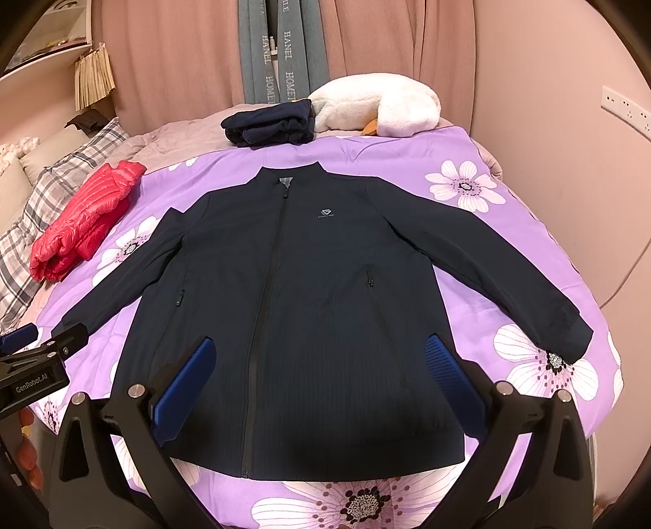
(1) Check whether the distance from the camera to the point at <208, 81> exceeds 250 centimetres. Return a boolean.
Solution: false
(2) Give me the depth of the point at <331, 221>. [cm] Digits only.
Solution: 48.1
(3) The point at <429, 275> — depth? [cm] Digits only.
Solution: 36.5
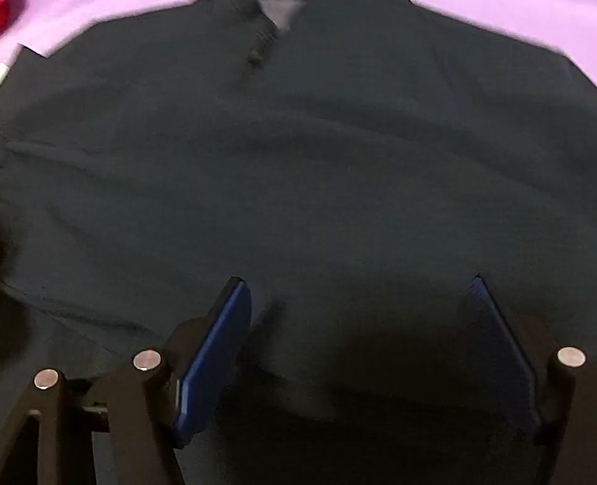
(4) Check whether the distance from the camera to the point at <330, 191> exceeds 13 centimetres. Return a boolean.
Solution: true
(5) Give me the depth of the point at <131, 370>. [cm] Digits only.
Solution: 7.6
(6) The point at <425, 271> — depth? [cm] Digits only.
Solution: 13.7
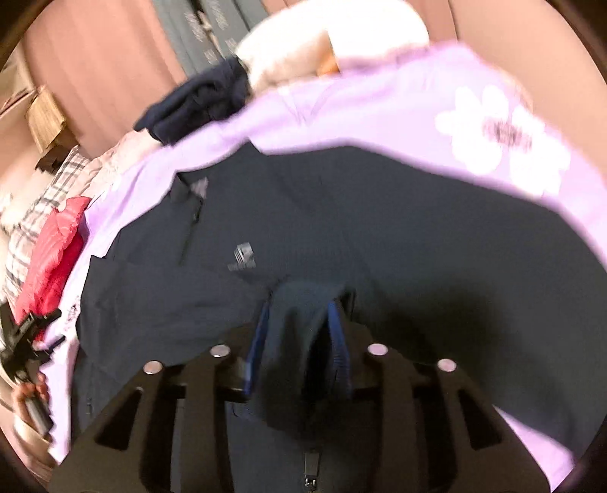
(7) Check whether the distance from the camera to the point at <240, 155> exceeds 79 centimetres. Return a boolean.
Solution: false
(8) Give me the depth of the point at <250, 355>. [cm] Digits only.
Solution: 7.5
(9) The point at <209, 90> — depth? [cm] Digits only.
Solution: 35.7
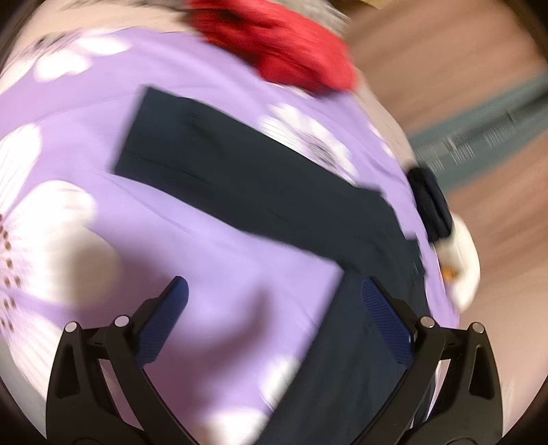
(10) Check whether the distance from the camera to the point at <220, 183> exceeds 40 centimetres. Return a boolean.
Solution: false
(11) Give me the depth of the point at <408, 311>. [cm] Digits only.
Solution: 7.3
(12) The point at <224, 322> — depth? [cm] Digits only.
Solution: 16.6
